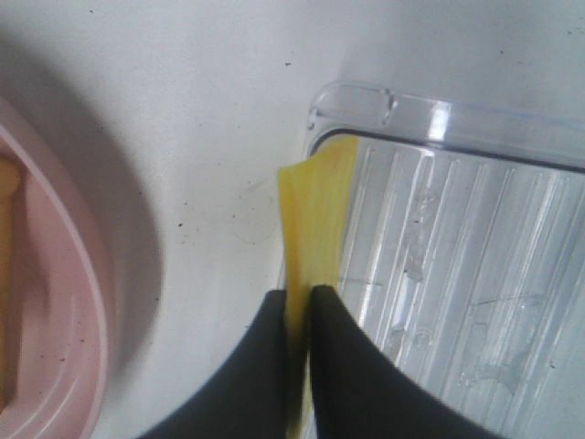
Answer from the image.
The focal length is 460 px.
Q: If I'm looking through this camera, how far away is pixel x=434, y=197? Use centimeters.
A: 18.3
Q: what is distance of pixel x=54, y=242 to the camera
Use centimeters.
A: 17.5
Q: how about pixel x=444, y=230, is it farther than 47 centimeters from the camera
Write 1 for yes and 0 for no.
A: 0
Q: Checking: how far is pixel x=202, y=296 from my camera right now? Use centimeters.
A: 19.1
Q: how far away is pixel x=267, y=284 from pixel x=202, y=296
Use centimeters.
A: 2.8
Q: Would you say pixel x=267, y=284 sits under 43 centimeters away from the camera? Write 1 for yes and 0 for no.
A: 1
